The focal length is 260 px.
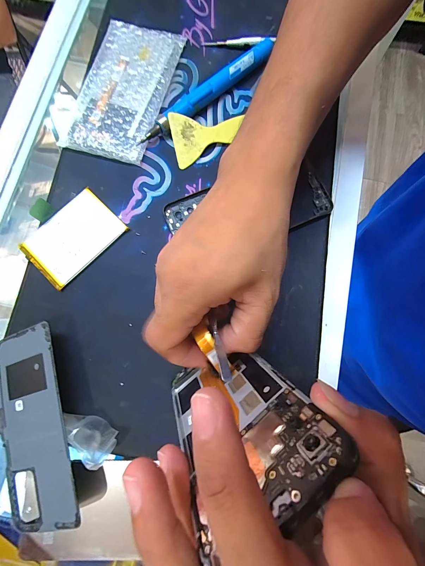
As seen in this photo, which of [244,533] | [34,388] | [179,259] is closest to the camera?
[244,533]

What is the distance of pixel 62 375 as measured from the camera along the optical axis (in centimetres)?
24.4

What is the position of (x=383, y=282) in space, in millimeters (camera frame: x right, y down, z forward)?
(158, 0, 244)

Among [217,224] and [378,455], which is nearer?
[378,455]

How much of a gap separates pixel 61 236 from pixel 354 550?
0.967 ft

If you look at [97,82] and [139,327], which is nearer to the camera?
[139,327]

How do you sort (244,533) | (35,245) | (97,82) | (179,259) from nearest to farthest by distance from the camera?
(244,533) < (179,259) < (35,245) < (97,82)

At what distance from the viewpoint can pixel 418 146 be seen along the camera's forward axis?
1507mm

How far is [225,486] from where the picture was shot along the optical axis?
2.99 inches

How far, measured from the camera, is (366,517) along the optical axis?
0.237 feet

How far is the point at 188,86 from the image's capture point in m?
0.305

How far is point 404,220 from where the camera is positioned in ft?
0.742

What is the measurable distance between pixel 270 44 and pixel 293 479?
1.291ft

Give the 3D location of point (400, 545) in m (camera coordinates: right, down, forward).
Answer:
(0.048, 0.067, 0.067)

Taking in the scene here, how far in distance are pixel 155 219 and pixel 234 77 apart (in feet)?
0.596

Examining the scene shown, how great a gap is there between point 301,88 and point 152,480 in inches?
8.49

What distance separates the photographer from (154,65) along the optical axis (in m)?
0.299

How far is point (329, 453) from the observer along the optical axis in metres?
0.097

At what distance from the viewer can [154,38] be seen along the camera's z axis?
0.309m

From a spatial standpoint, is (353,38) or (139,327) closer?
(353,38)

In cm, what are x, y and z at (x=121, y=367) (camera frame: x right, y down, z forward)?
(-8.5, 7.9, 24.4)

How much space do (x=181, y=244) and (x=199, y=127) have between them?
18.7cm

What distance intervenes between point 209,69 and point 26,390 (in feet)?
1.272
